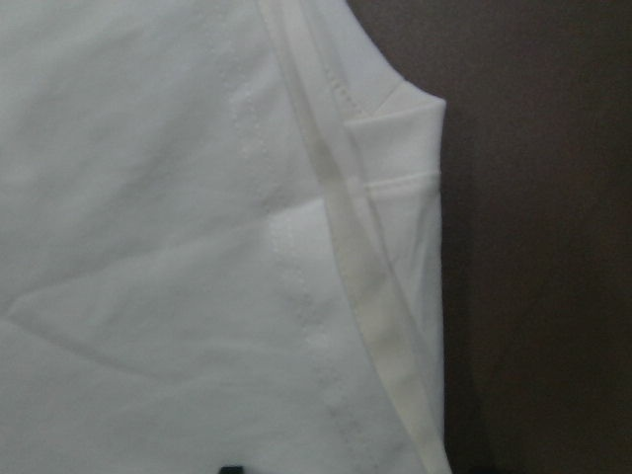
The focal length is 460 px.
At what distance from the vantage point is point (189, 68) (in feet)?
0.507

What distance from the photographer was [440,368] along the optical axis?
142 mm

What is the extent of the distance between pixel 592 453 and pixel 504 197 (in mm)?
84

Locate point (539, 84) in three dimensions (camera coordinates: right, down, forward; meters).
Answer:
(0.072, -0.049, 0.147)

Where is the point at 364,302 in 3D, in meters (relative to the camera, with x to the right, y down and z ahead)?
(0.015, 0.021, 0.144)

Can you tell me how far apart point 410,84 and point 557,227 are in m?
0.066

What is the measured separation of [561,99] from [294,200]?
92mm

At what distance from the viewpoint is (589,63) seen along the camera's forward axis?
0.146m

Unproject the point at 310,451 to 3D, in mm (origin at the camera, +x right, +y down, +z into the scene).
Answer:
(-2, 68, 144)

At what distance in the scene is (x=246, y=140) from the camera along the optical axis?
15.1 cm

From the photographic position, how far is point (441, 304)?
5.72 inches

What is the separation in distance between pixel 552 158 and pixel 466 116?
0.099ft

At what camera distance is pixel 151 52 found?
15.7cm

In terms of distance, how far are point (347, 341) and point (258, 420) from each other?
0.038 metres

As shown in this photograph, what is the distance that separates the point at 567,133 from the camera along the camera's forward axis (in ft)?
0.478

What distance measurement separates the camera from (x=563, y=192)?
0.145m

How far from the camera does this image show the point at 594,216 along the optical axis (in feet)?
0.471

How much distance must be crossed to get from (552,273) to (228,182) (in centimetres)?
10.8
